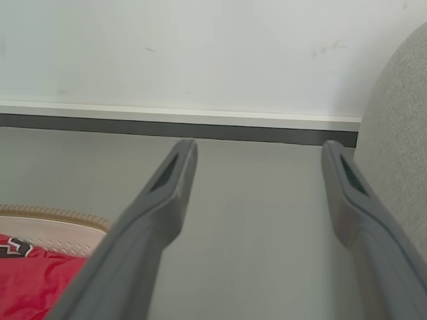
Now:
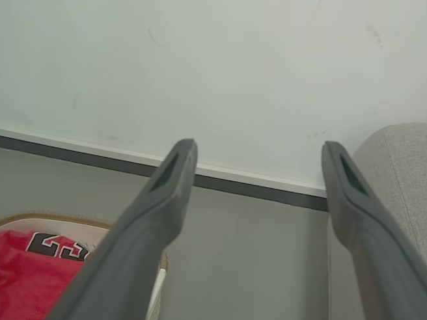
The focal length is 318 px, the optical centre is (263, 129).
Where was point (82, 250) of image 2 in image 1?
[21, 245]
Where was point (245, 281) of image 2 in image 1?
[254, 251]
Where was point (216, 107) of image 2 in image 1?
[183, 29]
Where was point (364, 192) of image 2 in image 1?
on the gripper
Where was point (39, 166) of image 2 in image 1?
out of view
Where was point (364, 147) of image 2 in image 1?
[407, 49]
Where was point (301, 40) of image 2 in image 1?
out of view
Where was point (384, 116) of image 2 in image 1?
[422, 7]
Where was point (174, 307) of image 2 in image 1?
[166, 297]
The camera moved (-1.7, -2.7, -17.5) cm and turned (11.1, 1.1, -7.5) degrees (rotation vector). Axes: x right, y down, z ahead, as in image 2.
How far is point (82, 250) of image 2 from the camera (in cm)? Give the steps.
In image 1: (21, 245)
Lens distortion: too large to triangulate
Estimated depth ≈ 50.9 cm
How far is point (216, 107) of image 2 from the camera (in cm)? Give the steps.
In image 1: (183, 29)
Lens distortion: small
Without the rotation = (183, 29) rotated by (-11.1, -1.1, 7.5) degrees = (189, 84)
Disparity in x = 189 − 216 = -27 px
Pixels from centre = 189 − 263 = -74 px
Depth = (focal length × move right − pixels from centre × move ahead) ÷ disparity = (318 × (-1.7) − (-74) × (-17.5)) ÷ (-27) = (-540.6 − 1295) ÷ (-27) = -1835.6 ÷ (-27) = 68.0 cm
